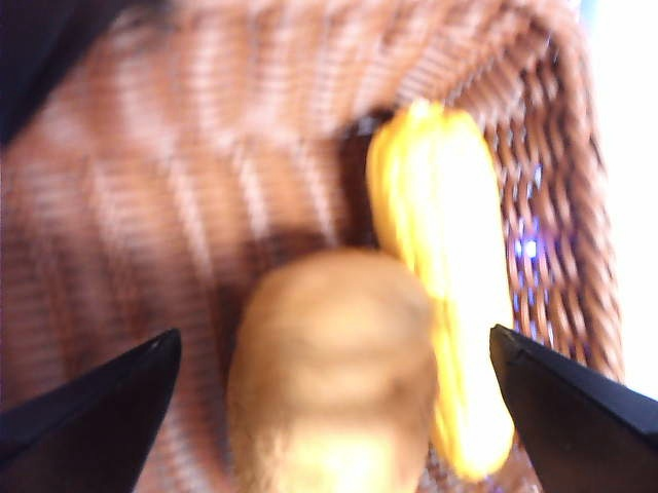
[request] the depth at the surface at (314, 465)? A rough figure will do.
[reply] 13 centimeters
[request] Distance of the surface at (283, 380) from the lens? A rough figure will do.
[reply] 14 centimeters
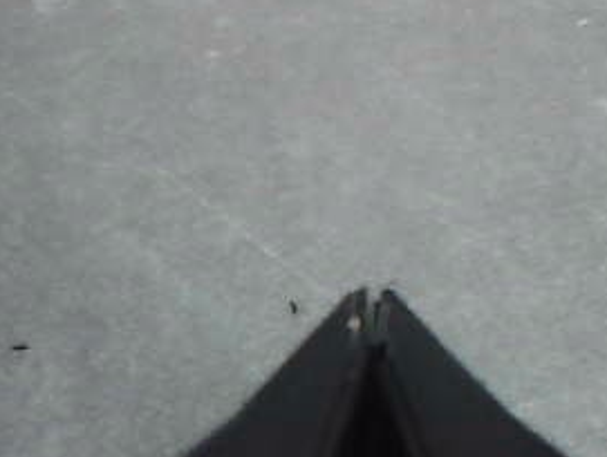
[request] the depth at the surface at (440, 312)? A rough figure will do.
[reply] 28 centimeters
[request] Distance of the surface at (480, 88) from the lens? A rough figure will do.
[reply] 35 centimeters
